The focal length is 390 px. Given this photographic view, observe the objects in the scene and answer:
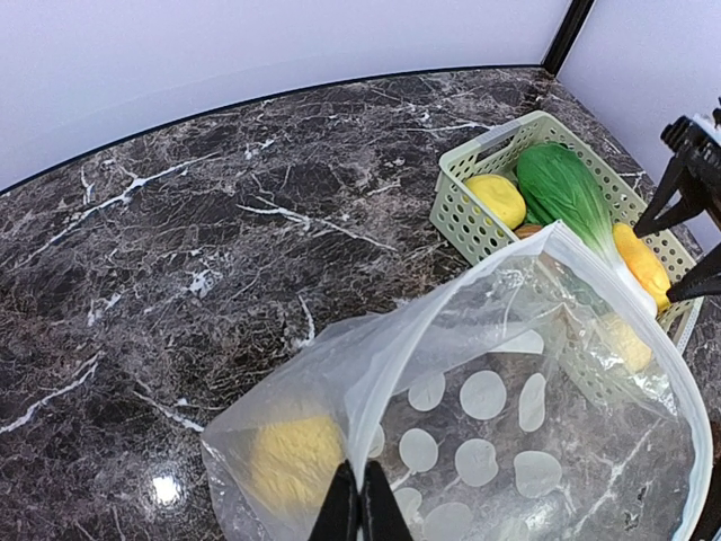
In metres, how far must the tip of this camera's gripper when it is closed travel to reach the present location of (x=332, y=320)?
0.250

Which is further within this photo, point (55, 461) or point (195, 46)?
point (195, 46)

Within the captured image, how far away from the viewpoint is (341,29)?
46.8cm

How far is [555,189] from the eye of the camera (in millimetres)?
369

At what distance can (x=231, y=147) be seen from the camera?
0.432m

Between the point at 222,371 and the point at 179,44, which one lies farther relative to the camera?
the point at 179,44

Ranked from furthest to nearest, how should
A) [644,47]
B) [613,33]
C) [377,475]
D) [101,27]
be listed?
1. [613,33]
2. [644,47]
3. [101,27]
4. [377,475]

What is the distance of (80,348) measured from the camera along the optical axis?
29.6cm

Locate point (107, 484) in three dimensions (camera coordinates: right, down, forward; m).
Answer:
(-0.203, 0.177, 0.244)

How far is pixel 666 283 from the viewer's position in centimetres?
33.6

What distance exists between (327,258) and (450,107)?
316mm

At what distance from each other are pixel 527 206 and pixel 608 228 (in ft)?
0.318

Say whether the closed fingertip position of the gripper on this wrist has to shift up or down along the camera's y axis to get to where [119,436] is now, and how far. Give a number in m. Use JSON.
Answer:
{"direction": "down", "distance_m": 0.085}

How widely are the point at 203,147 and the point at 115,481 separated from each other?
37.2 centimetres

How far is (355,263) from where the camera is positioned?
1.217 feet

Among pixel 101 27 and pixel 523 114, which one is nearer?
pixel 101 27

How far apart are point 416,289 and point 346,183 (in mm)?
143

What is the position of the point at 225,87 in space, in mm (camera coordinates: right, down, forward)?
(-171, -251, 468)

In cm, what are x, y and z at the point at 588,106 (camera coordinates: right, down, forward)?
(48.4, -33.6, 63.5)

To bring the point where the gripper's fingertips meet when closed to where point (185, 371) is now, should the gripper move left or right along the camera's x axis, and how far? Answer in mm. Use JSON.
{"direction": "left", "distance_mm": 144}

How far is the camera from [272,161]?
0.425m

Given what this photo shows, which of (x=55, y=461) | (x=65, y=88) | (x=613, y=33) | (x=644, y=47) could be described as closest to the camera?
(x=55, y=461)

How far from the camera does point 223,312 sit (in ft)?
1.090

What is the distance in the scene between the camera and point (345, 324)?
1.086 feet

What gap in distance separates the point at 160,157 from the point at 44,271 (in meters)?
0.192

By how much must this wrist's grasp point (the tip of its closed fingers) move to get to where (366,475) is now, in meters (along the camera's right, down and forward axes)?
(0.001, -0.007, -0.012)

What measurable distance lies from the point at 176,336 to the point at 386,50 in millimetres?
497
